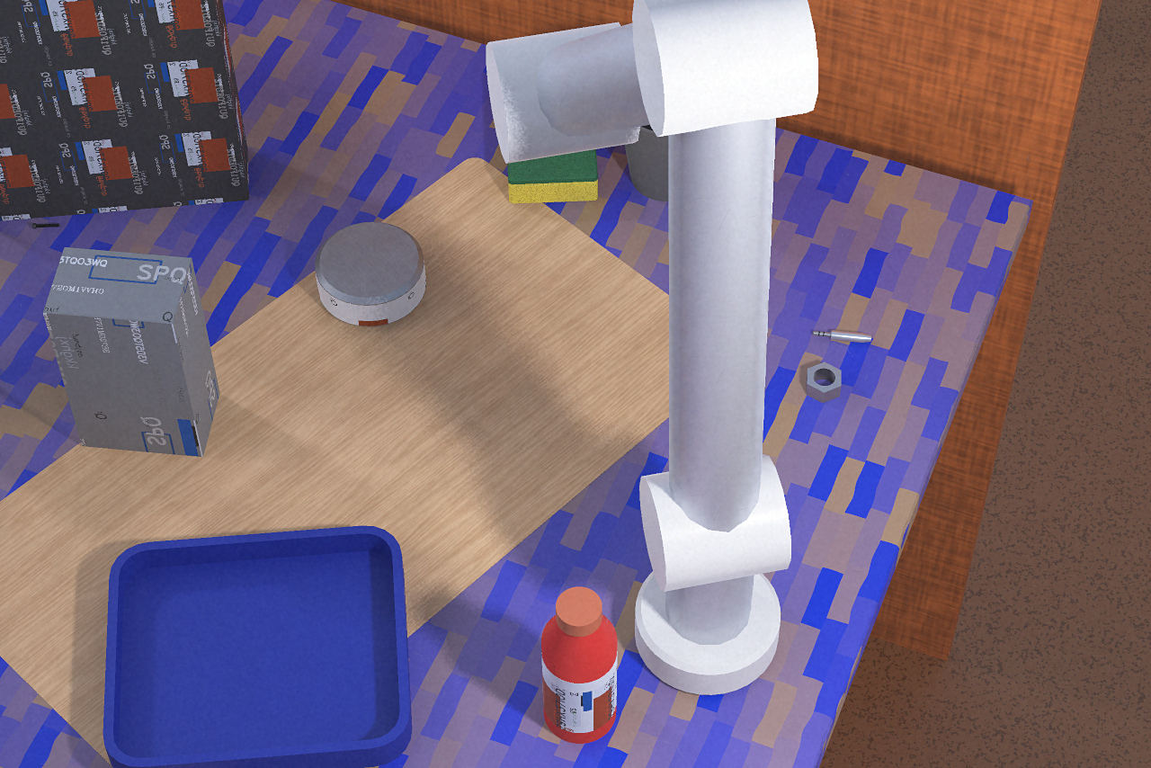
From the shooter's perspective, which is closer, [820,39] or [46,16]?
[46,16]

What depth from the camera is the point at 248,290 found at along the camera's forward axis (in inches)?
72.82

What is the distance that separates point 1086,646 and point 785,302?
92.0 cm

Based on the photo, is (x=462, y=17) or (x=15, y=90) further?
(x=462, y=17)

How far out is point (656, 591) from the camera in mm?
1635

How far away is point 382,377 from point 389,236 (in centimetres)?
11.7

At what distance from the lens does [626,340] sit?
181.6 cm

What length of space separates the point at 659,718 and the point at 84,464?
476mm

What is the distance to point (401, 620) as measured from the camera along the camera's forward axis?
1632mm

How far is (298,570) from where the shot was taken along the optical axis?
1685mm

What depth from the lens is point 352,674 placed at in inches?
64.26

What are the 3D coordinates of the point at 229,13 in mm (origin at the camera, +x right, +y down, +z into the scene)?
(-301, -322, 2041)

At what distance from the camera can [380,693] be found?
1.62 metres

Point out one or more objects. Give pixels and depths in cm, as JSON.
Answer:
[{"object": "box", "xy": [133, 351], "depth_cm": 165.4}, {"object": "plug", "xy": [845, 335], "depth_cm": 180.9}]

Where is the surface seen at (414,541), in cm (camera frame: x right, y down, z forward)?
(-11.7, 11.5, 170.3)

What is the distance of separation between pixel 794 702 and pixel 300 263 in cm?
54.6

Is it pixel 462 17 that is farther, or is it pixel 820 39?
pixel 462 17

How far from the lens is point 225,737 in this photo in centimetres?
160.2
